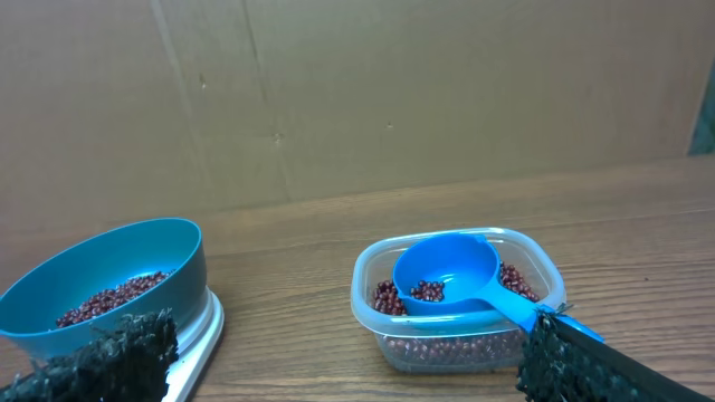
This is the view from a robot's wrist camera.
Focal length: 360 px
Prompt: would 40 cm of forward travel leave the gripper short of the small blue scoop at [453, 258]
Response: no

Prompt: would 20 cm of forward travel leave the gripper short of the blue bowl at [154, 245]
Response: yes

Prompt: Side of the small blue scoop at [453, 258] with respect to the end effector: left or right?
Response: right

Prompt: How far left or right should I steer the arm to line up with the blue bowl at [154, 245]? Give it in cm. Count left as positive.
Response: +22.5

